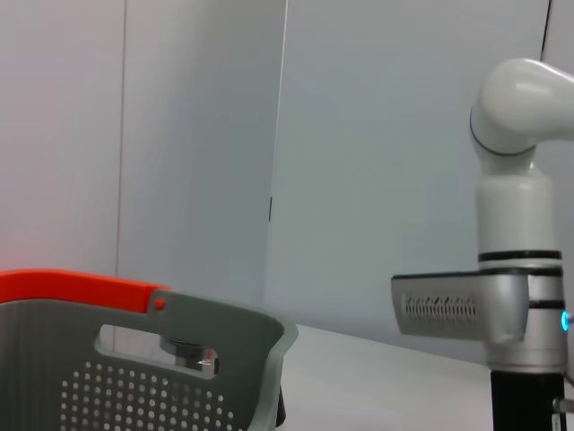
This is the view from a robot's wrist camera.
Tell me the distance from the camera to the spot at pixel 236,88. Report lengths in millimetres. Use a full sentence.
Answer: From where the picture was taken, the spot at pixel 236,88 is about 755 mm away.
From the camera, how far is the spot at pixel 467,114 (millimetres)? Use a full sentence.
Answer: From the viewpoint of this photo, the spot at pixel 467,114 is 824 mm away.
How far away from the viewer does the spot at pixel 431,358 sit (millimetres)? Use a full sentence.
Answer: Relative to the camera, the spot at pixel 431,358 sits at a depth of 825 mm.
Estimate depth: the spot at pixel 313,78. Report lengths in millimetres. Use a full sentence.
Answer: From where the picture was taken, the spot at pixel 313,78 is about 872 mm away.
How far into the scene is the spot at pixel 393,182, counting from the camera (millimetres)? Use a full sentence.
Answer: The spot at pixel 393,182 is at a depth of 864 mm.
